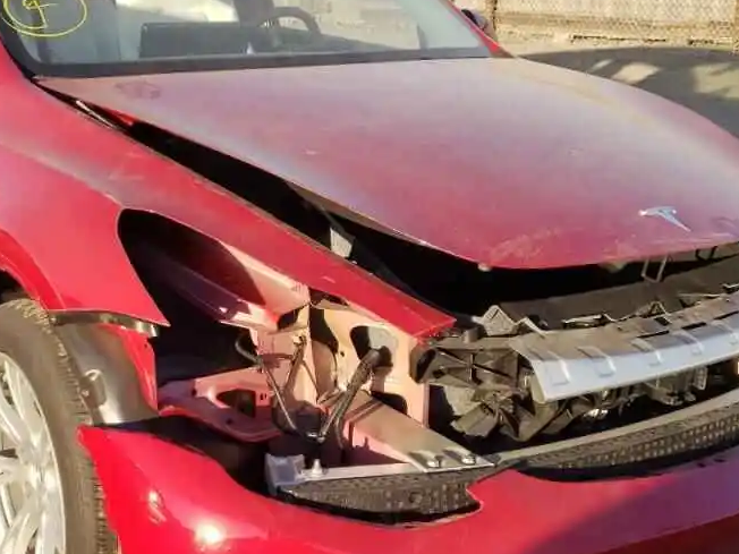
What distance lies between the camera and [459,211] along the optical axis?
2.08m

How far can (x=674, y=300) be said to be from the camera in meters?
2.34

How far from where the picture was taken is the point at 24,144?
2.39 meters

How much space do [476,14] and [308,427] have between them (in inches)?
98.2

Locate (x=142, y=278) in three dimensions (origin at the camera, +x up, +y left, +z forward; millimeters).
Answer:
(-2, 448, 2127)

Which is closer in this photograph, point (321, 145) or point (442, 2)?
point (321, 145)

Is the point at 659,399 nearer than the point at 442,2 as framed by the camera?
Yes

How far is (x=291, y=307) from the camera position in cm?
208

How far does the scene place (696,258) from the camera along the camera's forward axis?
2.53m

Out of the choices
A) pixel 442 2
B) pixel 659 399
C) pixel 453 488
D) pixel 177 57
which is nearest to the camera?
pixel 453 488

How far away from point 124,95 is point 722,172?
1.37 metres

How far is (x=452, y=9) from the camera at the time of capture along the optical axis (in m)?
3.87

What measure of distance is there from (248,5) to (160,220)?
1.37 meters

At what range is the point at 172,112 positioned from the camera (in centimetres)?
242

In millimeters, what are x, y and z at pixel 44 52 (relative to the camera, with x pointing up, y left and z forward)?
(576, 828, 2738)

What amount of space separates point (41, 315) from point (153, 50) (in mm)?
991

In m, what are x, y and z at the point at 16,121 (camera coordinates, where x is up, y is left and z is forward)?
(0.36, 0.81, 2.46)

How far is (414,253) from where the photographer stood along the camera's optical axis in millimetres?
2235

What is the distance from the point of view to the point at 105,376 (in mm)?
2019

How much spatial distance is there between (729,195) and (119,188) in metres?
1.28

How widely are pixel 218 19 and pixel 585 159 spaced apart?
1.32 meters

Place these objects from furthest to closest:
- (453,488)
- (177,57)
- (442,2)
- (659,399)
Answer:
(442,2)
(177,57)
(659,399)
(453,488)

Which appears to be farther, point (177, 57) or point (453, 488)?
point (177, 57)
